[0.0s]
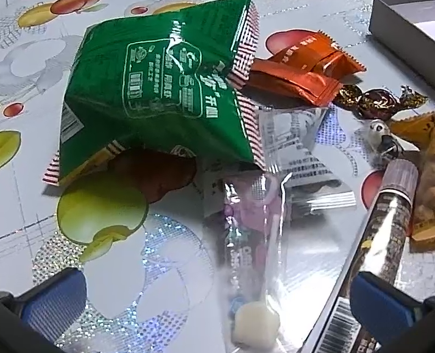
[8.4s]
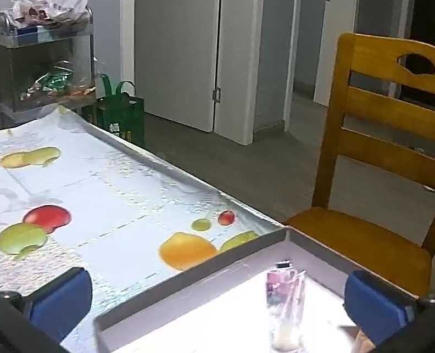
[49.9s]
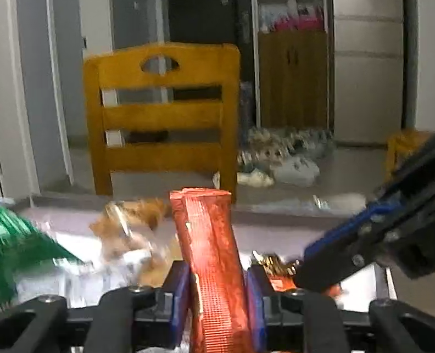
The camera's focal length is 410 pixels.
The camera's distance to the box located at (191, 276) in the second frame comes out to 29.9 centimetres.
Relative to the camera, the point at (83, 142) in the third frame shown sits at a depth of 349.0 centimetres.
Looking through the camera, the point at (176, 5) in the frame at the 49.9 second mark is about 393.4 centimetres away.
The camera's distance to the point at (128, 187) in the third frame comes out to 264.9 centimetres.
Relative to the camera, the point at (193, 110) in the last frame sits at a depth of 103.9 centimetres.
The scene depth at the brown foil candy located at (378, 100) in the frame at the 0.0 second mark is 25.8 centimetres.
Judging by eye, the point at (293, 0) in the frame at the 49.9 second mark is 338.2 centimetres from the camera.
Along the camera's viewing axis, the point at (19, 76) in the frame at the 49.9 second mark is 213.8 centimetres out.
